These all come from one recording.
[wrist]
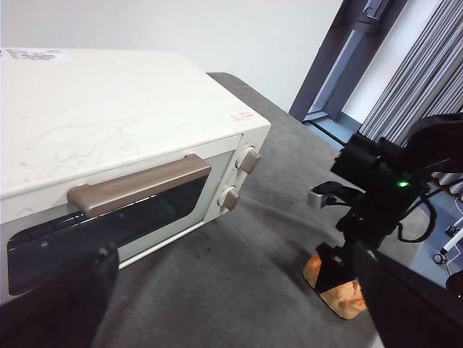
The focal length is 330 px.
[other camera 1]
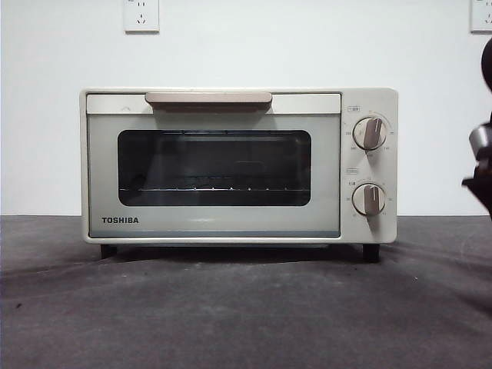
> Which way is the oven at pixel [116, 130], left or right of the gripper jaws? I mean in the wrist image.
left
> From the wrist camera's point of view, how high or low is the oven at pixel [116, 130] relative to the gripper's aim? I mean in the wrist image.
up: 0.2 cm
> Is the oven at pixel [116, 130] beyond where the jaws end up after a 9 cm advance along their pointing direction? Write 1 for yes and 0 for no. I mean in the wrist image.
1
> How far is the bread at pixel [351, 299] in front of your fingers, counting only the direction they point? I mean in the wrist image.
28.4 cm
